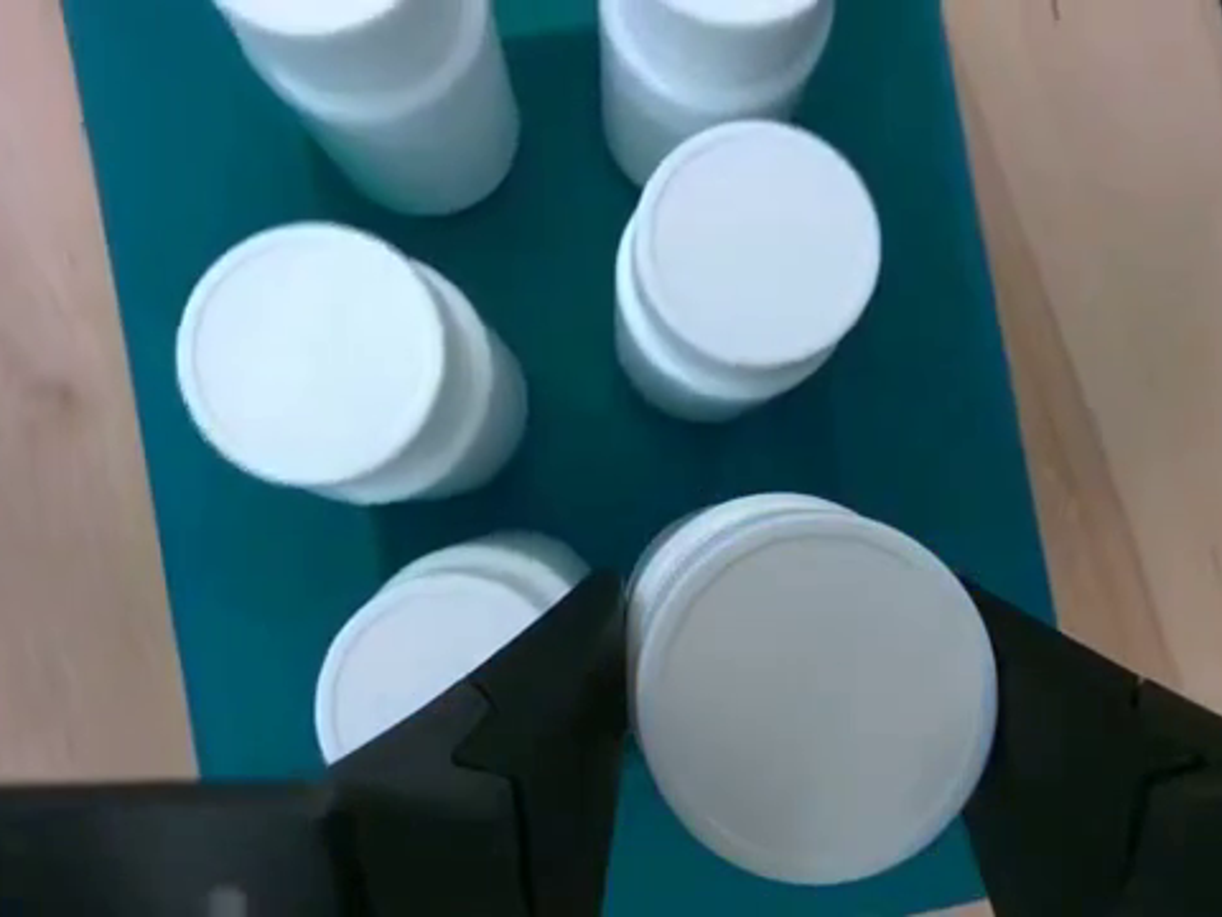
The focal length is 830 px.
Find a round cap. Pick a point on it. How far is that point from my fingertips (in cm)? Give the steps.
Where the fingertips would meet: pixel (779, 610), depth ≈ 11.0 cm
Round cap: pixel (314, 334), depth ≈ 10.9 cm
Forward = object depth − fingertip depth = 10.9 − 11.0 = -0.1 cm
Right of the fingertips ≈ -6.2 cm
Down from the fingertips ≈ -3.7 cm
Straight-line distance = √(forward² + right² + down²) = √((-0.1)² + (-6.2)² + (-3.7)²) = 7.2 cm
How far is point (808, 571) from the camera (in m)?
0.08
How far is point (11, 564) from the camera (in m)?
0.17
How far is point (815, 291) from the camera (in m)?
0.12
